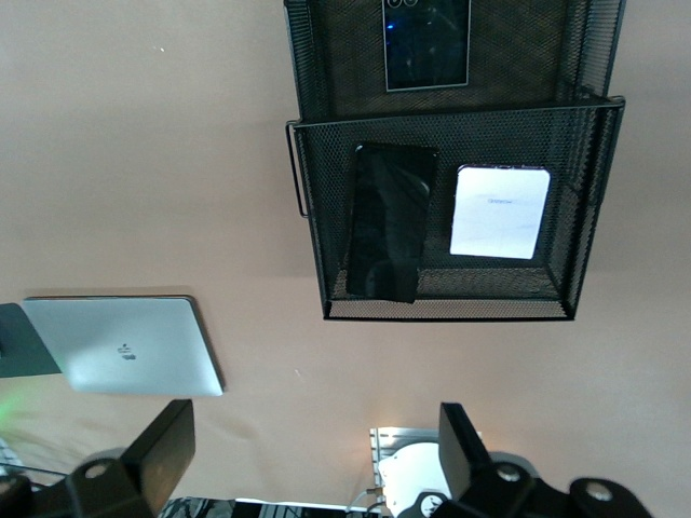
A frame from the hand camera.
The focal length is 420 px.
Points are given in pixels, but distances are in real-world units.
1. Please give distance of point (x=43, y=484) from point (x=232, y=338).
roughly 74.5 cm
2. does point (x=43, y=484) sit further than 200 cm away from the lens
nope
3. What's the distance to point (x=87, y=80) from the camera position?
roughly 49.2 cm
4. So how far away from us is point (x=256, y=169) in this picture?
roughly 52.2 cm
